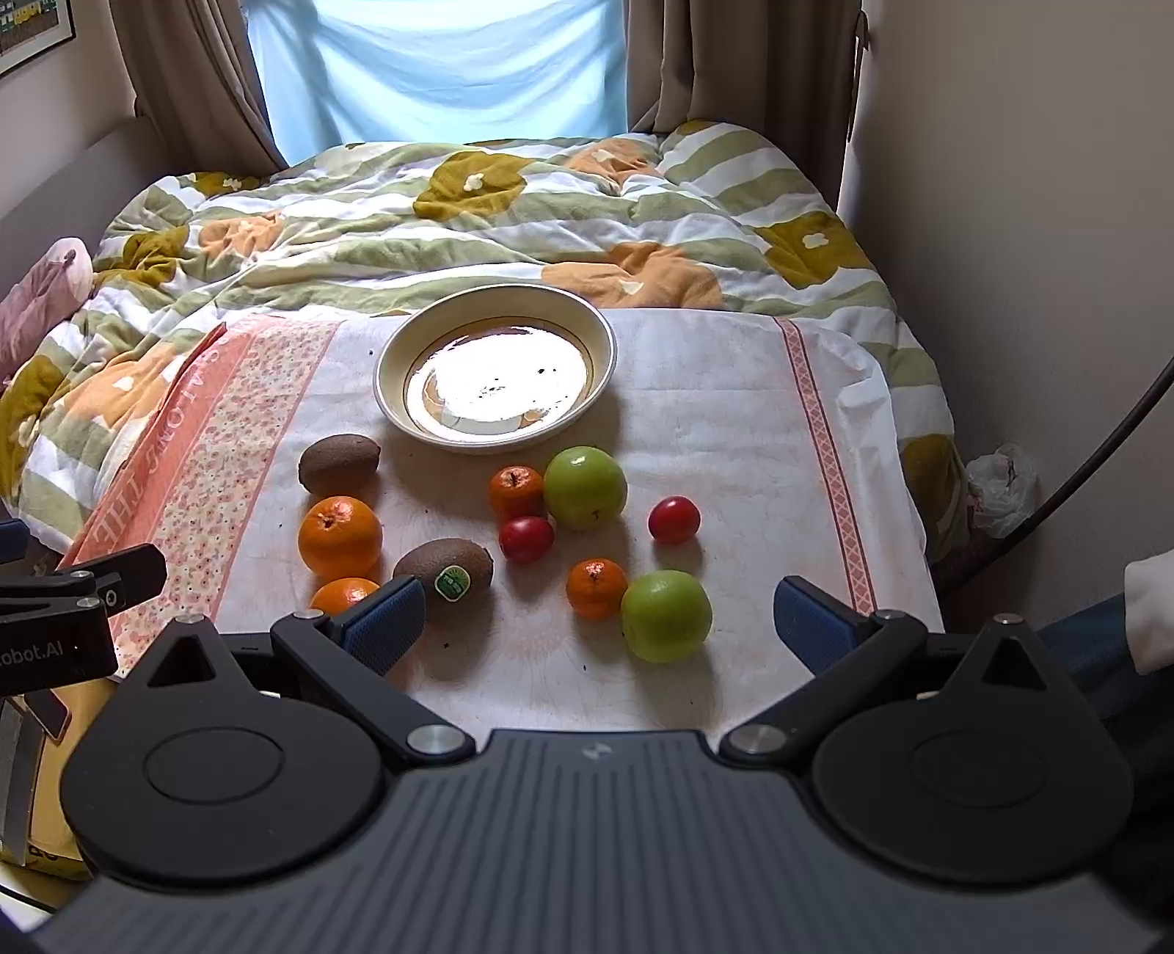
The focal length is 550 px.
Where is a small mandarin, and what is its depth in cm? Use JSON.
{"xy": [596, 587], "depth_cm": 30.9}
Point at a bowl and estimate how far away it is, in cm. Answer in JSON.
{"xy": [389, 367], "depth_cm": 43.8}
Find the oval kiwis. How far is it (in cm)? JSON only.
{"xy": [442, 565], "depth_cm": 30.6}
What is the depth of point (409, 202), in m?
1.03
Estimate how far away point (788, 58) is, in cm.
107.2
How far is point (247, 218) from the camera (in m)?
1.03
